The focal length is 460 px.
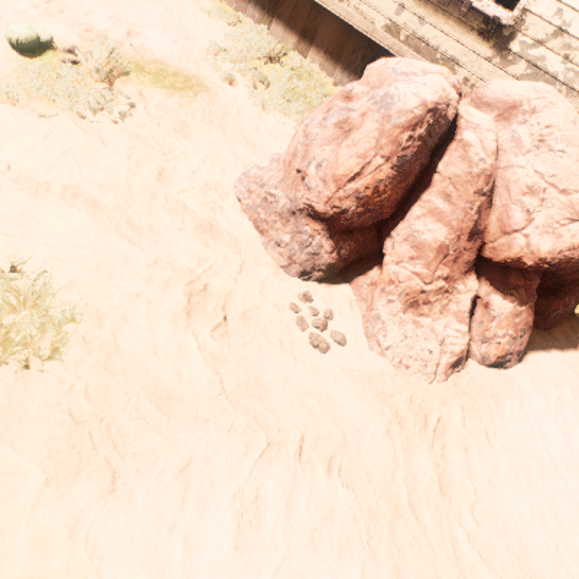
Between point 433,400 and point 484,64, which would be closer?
point 433,400

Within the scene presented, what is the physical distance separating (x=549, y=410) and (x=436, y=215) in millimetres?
1897

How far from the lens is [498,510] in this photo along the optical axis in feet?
10.6

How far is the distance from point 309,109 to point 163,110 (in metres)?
2.15

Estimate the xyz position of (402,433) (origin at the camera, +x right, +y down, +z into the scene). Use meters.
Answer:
(0.75, 0.95, 3.29)

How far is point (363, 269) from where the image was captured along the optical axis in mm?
4023

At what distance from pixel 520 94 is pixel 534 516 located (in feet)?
10.4

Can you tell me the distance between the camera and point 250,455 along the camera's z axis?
8.98 feet

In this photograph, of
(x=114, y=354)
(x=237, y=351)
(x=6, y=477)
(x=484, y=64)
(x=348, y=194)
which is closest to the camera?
(x=6, y=477)

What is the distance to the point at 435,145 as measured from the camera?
11.9ft

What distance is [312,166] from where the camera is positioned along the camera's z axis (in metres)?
3.60

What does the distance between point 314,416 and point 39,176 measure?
8.73 ft

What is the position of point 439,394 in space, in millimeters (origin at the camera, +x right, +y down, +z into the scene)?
(1111, 761, 3625)

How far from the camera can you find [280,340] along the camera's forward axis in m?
3.32

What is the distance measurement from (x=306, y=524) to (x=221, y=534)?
0.47 meters

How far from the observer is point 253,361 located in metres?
3.15

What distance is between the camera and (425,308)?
377 cm

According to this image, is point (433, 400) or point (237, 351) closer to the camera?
point (237, 351)

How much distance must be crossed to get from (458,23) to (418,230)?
365cm

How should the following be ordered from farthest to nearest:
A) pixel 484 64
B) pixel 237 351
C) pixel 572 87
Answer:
pixel 484 64 → pixel 572 87 → pixel 237 351

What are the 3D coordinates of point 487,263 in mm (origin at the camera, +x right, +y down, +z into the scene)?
(1686, -247, 4049)

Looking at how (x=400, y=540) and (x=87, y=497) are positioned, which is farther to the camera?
(x=400, y=540)

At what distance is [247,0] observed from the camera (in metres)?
7.22
